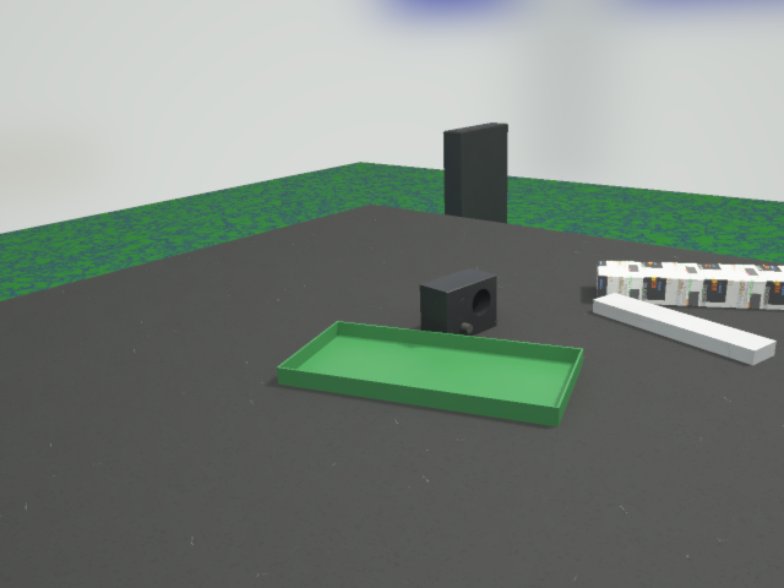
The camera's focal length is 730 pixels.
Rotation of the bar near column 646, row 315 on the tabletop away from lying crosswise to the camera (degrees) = 55°
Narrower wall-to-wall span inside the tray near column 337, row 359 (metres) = 0.105 m
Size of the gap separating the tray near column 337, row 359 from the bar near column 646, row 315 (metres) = 0.102 m
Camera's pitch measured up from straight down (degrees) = 71°
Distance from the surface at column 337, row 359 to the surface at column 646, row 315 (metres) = 0.282 m
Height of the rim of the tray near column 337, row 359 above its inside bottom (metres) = 0.013 m
